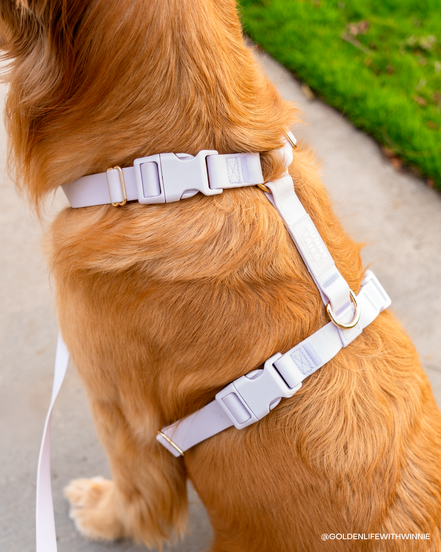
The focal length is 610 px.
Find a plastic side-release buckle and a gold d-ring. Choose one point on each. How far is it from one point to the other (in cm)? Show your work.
Plastic side-release buckle: pixel (172, 177), depth ≈ 44.3 cm
Gold d-ring: pixel (355, 316), depth ≈ 48.1 cm
Difference across the image ≈ 17.5 cm
Depth difference = 48.1 - 44.3 = 3.8 cm
Straight-line distance = √(difference across the image² + depth difference²) = √(17.5² + 3.8²) = 17.9 cm
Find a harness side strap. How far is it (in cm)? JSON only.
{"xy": [285, 369], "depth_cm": 46.3}
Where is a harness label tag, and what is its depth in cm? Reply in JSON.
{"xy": [311, 245], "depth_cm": 47.2}
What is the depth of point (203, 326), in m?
0.466
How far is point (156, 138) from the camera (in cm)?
44.7
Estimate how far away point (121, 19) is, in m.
0.416
